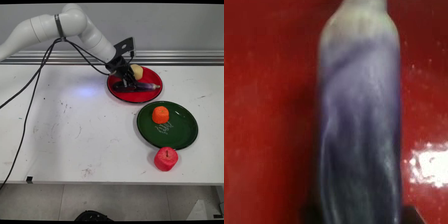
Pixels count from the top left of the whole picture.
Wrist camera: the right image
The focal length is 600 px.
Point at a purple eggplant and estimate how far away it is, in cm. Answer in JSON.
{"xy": [362, 132], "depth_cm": 17.4}
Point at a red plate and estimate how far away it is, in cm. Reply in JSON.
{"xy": [238, 41], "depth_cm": 25.0}
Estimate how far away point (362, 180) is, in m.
0.17
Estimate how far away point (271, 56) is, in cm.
25.1
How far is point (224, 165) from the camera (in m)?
0.24
